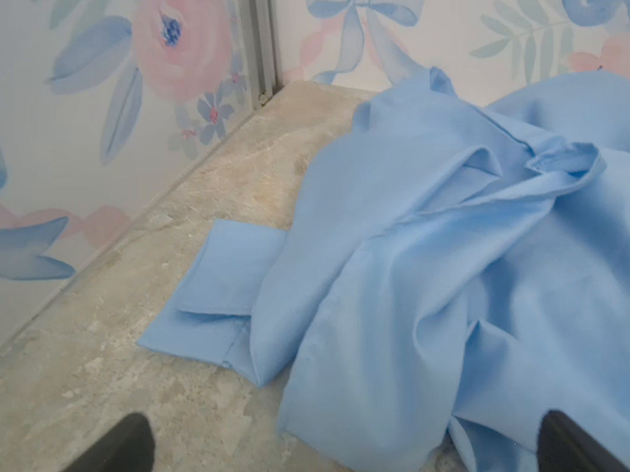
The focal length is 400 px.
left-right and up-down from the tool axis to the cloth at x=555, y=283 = right 10 cm, down 3 cm
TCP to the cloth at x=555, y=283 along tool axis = 9 cm
